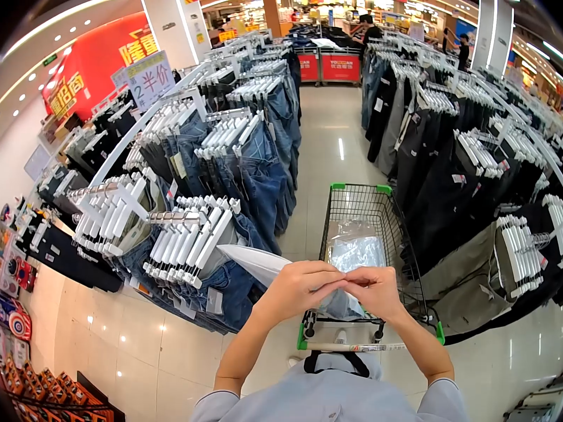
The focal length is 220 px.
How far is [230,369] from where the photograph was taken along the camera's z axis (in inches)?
13.17

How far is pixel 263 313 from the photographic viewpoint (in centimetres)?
31.0

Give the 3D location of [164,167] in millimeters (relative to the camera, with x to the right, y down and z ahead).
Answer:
(-577, -222, 935)

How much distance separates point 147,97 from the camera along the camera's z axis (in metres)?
0.700

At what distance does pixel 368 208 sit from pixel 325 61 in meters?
3.387

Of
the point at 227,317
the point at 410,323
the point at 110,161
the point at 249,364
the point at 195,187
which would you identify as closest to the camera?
the point at 410,323

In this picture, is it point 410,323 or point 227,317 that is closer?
point 410,323

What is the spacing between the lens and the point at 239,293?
84.2cm

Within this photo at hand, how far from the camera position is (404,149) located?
1302mm

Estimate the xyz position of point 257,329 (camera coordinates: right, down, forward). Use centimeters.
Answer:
(-4.1, 19.4, 31.7)

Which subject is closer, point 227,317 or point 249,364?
point 249,364

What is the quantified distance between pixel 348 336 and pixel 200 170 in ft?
4.687

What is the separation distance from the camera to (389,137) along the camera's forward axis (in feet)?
5.831

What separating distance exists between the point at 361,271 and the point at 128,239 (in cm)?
63.2

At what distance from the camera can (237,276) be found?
2.621 feet

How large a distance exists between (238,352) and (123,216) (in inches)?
19.36

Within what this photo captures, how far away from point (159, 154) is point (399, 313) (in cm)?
106.3

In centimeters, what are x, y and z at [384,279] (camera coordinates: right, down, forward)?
(16.3, 10.8, 30.2)

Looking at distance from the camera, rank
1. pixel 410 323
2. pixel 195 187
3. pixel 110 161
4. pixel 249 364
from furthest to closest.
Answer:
pixel 195 187
pixel 110 161
pixel 249 364
pixel 410 323

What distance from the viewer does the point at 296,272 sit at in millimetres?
304

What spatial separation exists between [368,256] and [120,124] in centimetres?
283.1

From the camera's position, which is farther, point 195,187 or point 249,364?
point 195,187

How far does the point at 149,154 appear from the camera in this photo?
0.873m
